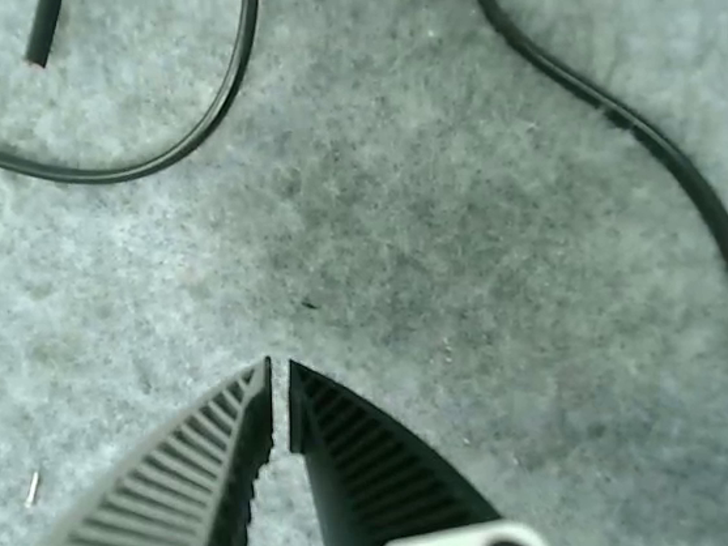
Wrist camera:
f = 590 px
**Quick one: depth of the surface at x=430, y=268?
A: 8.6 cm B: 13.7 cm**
B

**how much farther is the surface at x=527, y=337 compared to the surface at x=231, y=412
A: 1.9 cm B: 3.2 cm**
B

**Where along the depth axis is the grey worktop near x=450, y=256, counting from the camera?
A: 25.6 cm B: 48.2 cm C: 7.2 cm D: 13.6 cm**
D

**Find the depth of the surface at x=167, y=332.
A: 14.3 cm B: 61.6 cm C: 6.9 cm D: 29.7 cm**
A

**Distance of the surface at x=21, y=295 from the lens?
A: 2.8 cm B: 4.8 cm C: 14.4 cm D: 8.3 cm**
C

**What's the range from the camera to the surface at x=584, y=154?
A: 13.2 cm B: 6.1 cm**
A

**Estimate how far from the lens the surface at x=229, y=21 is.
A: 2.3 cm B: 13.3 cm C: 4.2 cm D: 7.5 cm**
B

